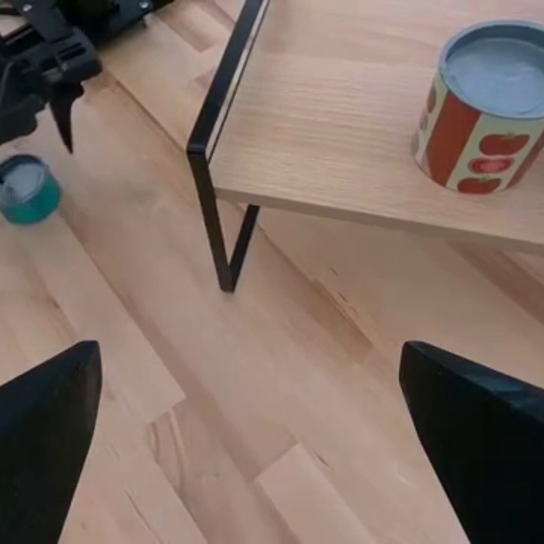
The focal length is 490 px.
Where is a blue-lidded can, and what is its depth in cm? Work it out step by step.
Pixel: (26, 197)
Endpoints: (1, 163), (46, 215)
Size in the image = sqrt((46 - 1)^2 + (215 - 163)^2) = 69 px
Real size: about 6.8 cm
Distance = focal length * real size / size in the image = 490 * 6.8 / 69 = 48.3 cm
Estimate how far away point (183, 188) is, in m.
0.474
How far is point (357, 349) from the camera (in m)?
0.381
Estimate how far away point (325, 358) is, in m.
0.381
